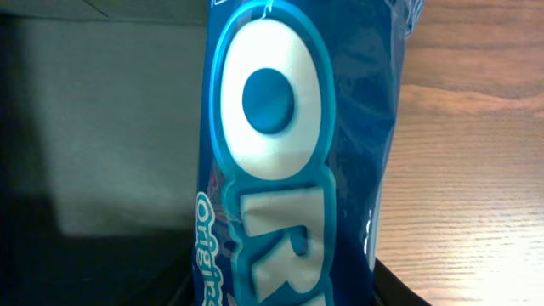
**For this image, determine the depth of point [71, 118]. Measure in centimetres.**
About 17.9 centimetres.

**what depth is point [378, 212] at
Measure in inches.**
About 8.3 inches.

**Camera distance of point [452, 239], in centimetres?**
About 22.7 centimetres.

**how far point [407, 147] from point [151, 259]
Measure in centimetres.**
About 20.7 centimetres.

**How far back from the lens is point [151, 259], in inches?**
About 7.8 inches.

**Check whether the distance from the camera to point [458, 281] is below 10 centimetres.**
No.

